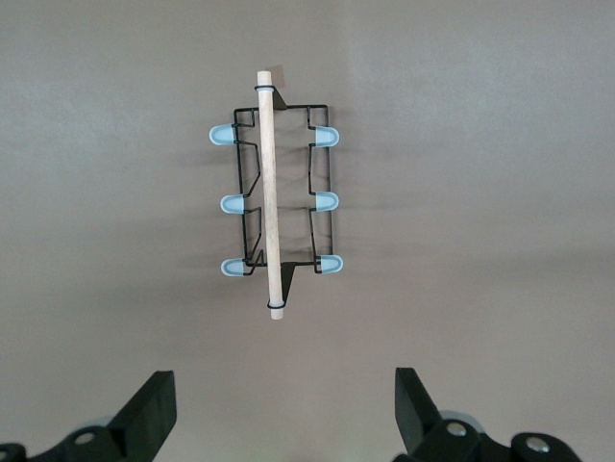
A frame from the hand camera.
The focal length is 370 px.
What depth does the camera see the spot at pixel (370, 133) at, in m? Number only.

0.522

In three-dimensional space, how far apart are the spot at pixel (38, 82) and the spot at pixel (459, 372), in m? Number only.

0.762

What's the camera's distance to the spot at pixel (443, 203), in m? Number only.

0.541

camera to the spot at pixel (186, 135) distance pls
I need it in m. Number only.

0.528

